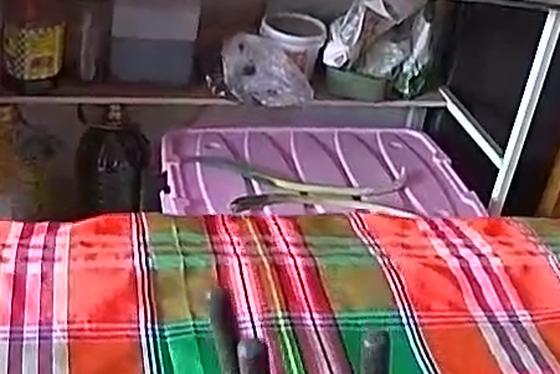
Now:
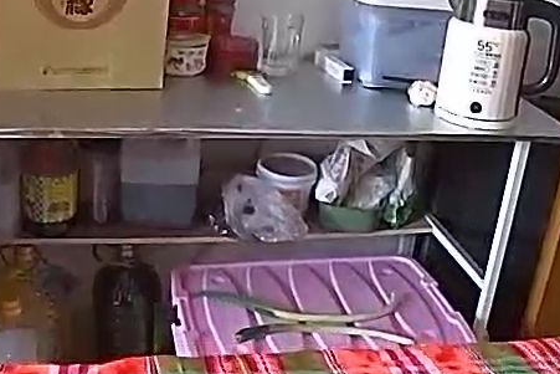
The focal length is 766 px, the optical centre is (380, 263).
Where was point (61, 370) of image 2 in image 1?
[25, 229]
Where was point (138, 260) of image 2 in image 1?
[126, 122]
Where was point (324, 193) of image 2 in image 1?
[333, 56]
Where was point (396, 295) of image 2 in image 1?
[406, 170]
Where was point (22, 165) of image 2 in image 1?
[4, 13]
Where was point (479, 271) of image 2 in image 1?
[498, 149]
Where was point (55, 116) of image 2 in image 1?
out of view
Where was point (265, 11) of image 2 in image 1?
out of view
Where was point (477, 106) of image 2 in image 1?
out of view
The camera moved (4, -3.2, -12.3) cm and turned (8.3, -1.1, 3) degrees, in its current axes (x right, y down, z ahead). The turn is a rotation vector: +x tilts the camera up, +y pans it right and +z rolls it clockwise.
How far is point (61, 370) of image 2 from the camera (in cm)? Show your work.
In image 1: (25, 229)
Lens distortion: too large to triangulate
Estimated depth ≈ 59.3 cm
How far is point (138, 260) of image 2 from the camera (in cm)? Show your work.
In image 1: (126, 122)
Lens distortion: too large to triangulate
Estimated depth ≈ 157.8 cm
